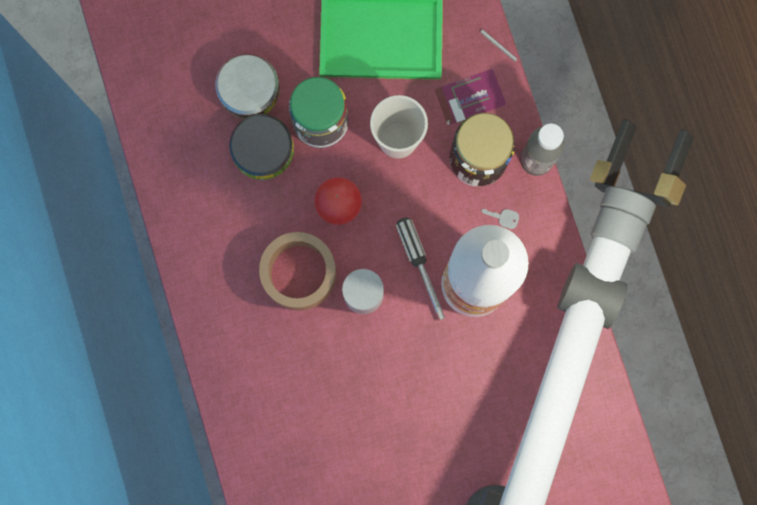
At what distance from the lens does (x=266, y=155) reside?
5.344ft

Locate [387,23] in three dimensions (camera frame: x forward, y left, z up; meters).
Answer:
(1.686, -0.013, 0.317)

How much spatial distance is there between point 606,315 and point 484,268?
0.731 feet

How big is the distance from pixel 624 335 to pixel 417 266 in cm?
99.3

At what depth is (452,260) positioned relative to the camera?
1.410 metres

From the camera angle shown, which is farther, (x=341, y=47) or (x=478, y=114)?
(x=341, y=47)

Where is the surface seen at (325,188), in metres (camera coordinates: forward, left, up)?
(1.605, 0.070, 0.084)

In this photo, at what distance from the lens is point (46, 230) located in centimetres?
173.9

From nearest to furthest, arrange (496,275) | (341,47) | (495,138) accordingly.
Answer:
1. (496,275)
2. (495,138)
3. (341,47)

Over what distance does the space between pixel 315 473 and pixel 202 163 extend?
0.445 m

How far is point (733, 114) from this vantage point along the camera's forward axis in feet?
6.042

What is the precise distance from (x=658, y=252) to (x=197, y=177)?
3.876 ft

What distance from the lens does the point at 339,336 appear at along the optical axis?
1632mm

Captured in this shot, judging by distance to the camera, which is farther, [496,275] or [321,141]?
[321,141]

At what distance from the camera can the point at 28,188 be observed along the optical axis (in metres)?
1.710

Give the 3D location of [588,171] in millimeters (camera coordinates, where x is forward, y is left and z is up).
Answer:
(2548, -439, 169)

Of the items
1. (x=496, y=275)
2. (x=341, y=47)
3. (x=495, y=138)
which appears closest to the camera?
(x=496, y=275)

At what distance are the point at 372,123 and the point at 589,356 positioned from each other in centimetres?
40.5

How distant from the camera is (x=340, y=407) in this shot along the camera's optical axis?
1.619 meters

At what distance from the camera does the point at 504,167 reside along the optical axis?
1578 millimetres

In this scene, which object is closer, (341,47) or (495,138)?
(495,138)

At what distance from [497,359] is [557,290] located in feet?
0.401

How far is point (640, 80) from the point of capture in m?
2.257
